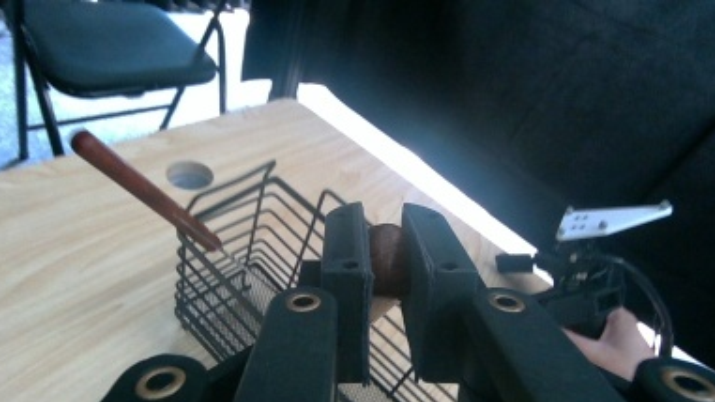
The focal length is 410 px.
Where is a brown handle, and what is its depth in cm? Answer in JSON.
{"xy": [92, 151], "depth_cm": 17.9}
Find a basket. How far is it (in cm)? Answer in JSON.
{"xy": [389, 401], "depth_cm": 33.0}
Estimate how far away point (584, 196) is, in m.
1.16
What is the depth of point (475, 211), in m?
1.38
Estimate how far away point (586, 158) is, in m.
1.12
